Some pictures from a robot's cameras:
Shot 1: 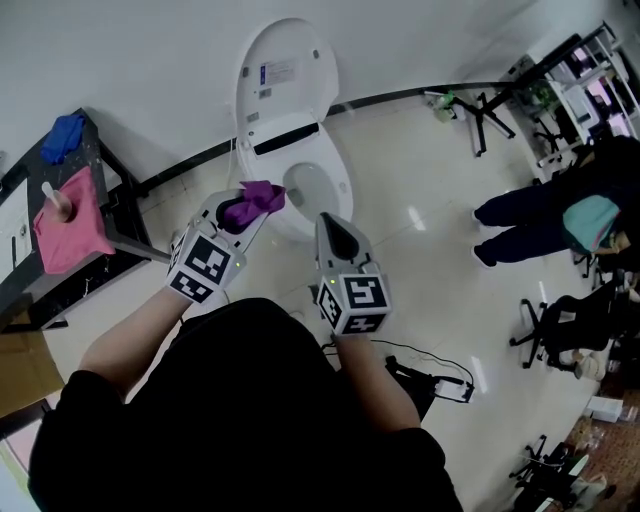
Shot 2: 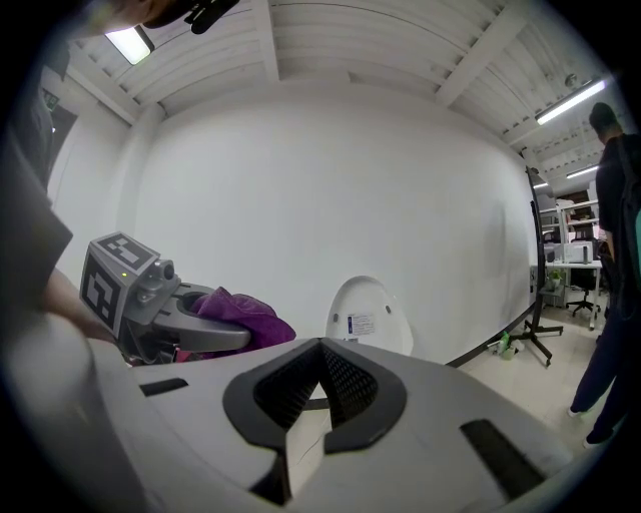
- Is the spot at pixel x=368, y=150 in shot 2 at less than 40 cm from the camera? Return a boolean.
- False
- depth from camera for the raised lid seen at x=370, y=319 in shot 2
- Roughly 67.6 cm
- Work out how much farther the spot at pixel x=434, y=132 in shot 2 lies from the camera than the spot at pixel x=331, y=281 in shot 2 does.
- Roughly 14.8 cm
